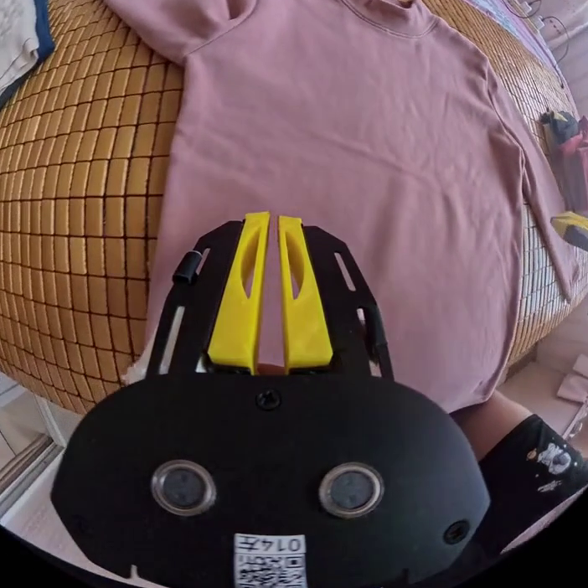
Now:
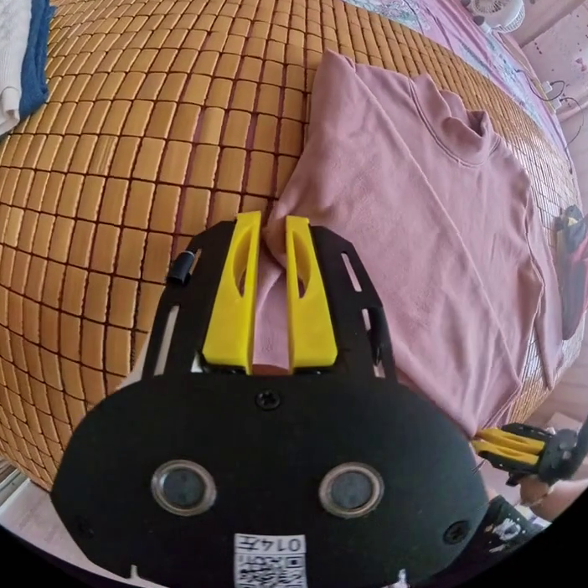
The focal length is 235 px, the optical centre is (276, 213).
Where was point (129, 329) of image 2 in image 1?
[106, 161]
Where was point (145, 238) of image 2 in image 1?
[122, 100]
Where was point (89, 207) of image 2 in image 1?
[86, 95]
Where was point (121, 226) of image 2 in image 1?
[107, 98]
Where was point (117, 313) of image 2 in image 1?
[99, 152]
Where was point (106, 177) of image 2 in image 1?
[98, 76]
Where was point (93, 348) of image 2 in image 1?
[79, 184]
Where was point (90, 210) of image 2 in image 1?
[87, 96]
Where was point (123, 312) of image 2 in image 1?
[104, 150]
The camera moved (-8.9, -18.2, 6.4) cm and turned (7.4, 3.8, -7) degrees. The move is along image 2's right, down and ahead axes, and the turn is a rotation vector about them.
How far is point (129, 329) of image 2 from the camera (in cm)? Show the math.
Match in image 1: (106, 161)
Lens distortion: too large to triangulate
Depth by eye ≈ 19.4 cm
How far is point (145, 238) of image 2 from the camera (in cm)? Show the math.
Match in image 1: (122, 100)
Lens distortion: too large to triangulate
Depth by eye ≈ 22.0 cm
